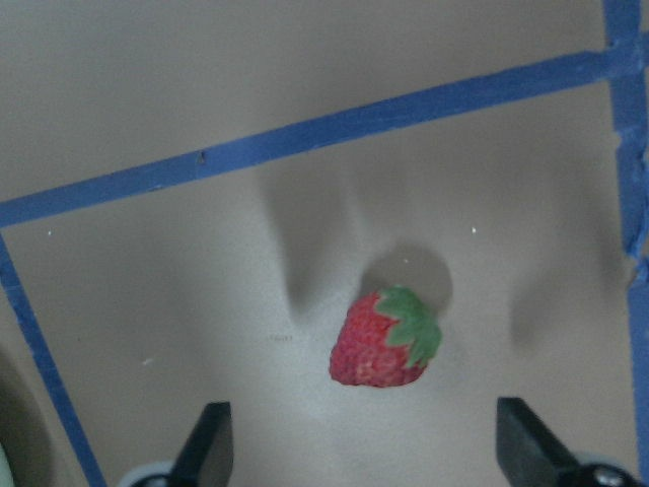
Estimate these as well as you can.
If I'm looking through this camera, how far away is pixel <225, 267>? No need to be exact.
7 inches
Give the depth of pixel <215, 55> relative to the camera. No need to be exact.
6 inches
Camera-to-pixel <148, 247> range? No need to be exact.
7 inches
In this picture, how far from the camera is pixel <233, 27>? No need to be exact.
6 inches
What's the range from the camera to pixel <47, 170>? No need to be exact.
7 inches
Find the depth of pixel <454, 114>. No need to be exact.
6 inches
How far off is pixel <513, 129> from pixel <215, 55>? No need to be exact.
4 inches
